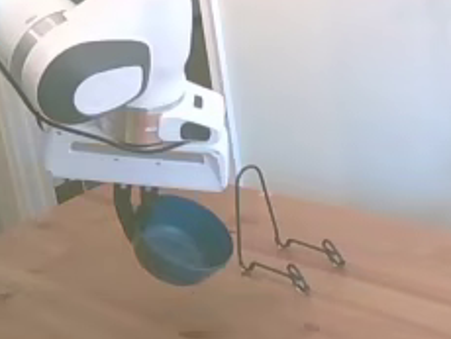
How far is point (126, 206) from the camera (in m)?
0.868
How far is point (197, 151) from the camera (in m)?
0.820
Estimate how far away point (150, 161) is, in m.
0.824
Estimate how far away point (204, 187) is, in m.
0.843
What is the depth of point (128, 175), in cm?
83.4
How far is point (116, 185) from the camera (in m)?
0.851
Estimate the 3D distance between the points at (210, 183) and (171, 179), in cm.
4.3
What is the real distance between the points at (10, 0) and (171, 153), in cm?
23.2
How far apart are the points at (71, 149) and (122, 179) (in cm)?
6.4
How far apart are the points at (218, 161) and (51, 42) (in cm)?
23.8
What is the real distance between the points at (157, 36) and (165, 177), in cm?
19.1
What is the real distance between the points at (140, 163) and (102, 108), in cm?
14.9
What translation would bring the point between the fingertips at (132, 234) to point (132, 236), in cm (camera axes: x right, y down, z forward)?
0.2, -0.1, -1.4
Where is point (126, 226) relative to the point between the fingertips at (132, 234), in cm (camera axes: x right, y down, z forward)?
-0.3, -1.4, -2.3
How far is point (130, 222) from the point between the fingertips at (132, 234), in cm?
3.2
